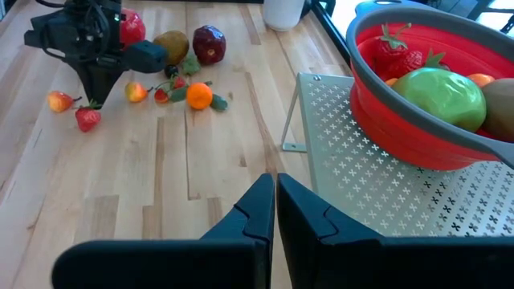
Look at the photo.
Imagine showing someone this image flipped left-to-right; which object would they see farther right, the red colander located at (422, 140) or the dark red fruit located at (210, 41)?
the dark red fruit

If the orange fruit located at (198, 95) and the red colander located at (422, 140) swapped places, would the orange fruit located at (198, 95) look bigger to the camera afterward?
yes

To hold on to the red colander located at (422, 140) for as long as possible while panning, which way should the camera go, right or left?
right

If you spun the picture half a turn, which of the orange fruit located at (198, 95) or the dark red fruit located at (210, 41) would sit lower in the frame?
the dark red fruit

